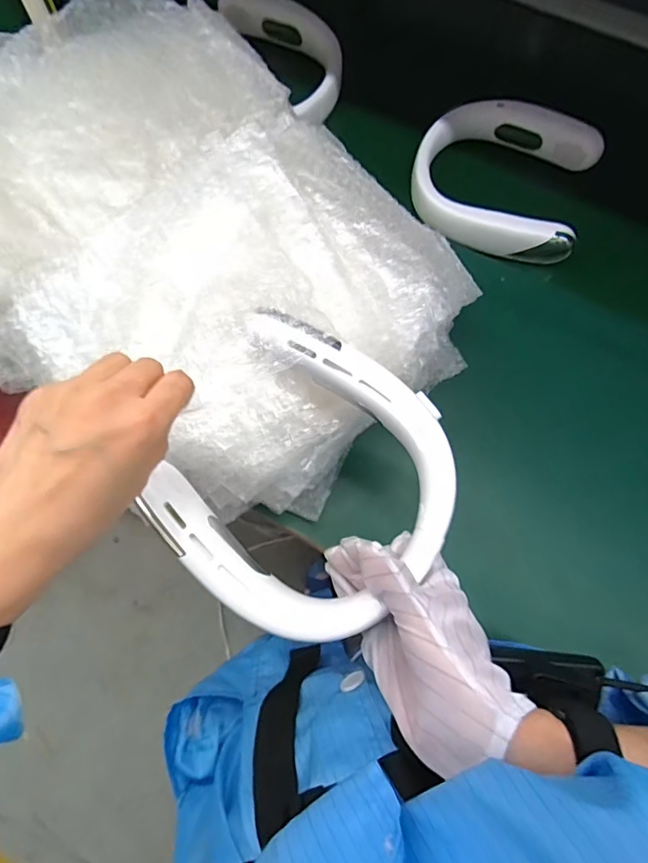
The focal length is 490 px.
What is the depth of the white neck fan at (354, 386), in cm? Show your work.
Opposite edges: (386, 369), (233, 612)
Physical span ≈ 18.9 cm
Apparent span = sqrt((386 - 233)^2 + (612 - 369)^2) = 287 px
Depth = focal length * physical span / apparent span = 490 * 18.9 / 287 = 32.3 cm
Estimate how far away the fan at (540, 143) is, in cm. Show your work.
Opposite edges: (410, 185), (576, 237)
Physical span ≈ 20.4 cm
Apparent span = sqrt((576 - 410)^2 + (237 - 185)^2) = 174 px
Depth = focal length * physical span / apparent span = 490 * 20.4 / 174 = 57.4 cm
